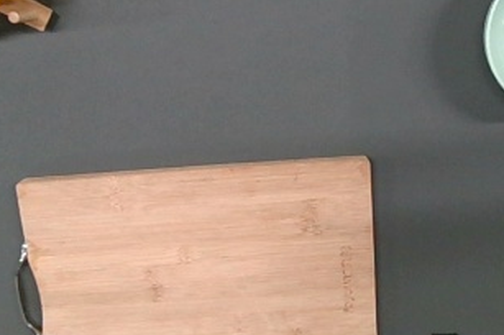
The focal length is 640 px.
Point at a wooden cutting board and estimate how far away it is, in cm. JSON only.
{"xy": [212, 281], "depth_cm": 61.2}
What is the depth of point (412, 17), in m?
0.573
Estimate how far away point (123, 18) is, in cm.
57.1
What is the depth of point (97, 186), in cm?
59.2
